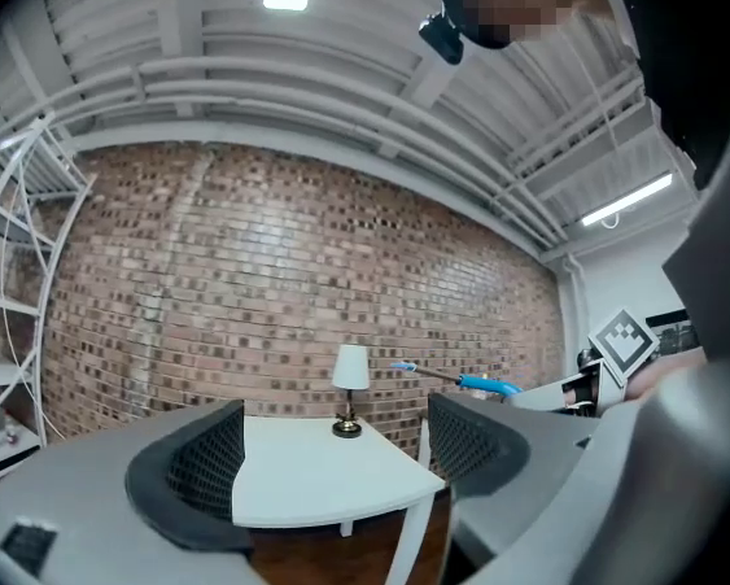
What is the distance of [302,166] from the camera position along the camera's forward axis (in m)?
1.188

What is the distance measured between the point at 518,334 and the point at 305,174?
2.428 m

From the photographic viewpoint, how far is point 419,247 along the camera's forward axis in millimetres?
1422

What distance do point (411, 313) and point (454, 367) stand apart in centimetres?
52.7

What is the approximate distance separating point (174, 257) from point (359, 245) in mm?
1043

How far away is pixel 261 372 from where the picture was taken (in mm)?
790

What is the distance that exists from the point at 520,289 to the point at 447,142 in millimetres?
1780

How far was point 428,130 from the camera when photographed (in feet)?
4.607

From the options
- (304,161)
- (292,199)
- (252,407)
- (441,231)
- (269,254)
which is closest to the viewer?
(252,407)

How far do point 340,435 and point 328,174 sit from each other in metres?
1.536

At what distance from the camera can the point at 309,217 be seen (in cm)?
110.7

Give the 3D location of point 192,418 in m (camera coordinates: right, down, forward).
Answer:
(-0.062, 0.045, 0.047)

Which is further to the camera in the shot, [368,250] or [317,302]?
[368,250]

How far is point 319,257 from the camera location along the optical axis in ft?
3.498

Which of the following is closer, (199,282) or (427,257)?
(199,282)

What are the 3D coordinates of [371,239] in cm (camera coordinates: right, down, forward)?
(4.4, -34.5, 125.1)

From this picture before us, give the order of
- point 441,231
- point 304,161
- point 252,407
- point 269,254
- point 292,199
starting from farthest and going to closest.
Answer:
point 441,231, point 304,161, point 292,199, point 269,254, point 252,407

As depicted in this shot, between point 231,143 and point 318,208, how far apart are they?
0.830 meters

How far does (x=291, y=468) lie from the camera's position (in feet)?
1.356

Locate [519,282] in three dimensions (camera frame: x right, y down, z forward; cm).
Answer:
(185.5, -14.3, 206.5)

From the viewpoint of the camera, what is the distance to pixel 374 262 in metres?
1.212

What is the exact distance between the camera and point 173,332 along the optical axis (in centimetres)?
65.3

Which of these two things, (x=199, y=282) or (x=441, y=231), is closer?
(x=199, y=282)
